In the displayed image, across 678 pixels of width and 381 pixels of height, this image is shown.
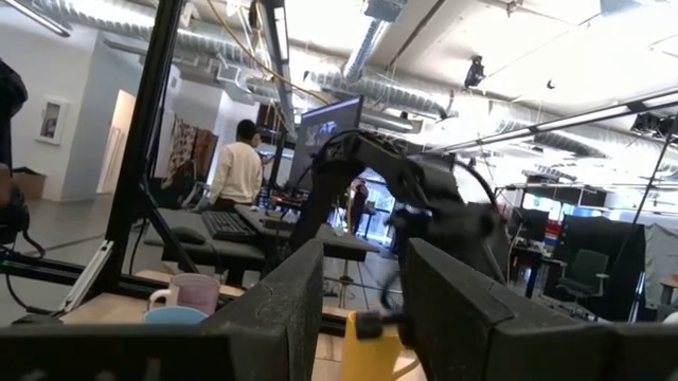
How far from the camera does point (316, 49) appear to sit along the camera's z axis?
173.30 inches

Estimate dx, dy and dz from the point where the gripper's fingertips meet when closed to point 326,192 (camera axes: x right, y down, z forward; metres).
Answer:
(-0.028, -0.019, 0.551)

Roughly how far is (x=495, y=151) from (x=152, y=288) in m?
5.107

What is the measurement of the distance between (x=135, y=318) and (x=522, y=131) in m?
4.672

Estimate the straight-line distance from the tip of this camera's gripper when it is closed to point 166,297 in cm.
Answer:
58.4

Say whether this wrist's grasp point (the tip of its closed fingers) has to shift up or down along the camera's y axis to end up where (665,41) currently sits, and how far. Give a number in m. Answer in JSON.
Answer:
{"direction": "up", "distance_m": 1.277}

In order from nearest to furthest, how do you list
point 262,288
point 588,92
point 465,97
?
point 262,288
point 588,92
point 465,97

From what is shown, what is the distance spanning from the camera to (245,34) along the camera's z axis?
402.5 cm

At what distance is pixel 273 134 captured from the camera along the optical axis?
201.29 inches

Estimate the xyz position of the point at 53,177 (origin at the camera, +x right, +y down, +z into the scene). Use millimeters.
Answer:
(-3672, -195, 4415)

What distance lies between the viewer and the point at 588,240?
396.4cm

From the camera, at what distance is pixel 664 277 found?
10.793 ft

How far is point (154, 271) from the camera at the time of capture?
875 mm

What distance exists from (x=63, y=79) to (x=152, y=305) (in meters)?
5.272

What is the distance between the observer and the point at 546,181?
4955 mm

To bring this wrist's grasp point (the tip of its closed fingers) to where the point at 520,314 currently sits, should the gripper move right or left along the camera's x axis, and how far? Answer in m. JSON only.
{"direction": "right", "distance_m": 0.022}

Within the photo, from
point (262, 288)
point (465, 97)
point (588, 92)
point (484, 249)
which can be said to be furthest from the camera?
point (465, 97)

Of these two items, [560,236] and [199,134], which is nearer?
[560,236]

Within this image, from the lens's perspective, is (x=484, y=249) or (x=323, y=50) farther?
(x=323, y=50)

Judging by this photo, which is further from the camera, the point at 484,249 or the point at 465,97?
the point at 465,97

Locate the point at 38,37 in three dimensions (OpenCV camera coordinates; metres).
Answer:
(-3.764, -1.961, 4.309)

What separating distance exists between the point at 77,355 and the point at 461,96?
494.7cm

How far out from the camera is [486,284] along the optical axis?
0.073 metres

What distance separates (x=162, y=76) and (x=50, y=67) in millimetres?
5093

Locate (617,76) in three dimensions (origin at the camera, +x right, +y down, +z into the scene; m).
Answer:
(2.844, -1.169, 3.434)

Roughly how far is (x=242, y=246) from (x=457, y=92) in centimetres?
416.5

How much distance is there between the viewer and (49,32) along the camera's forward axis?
4.333 meters
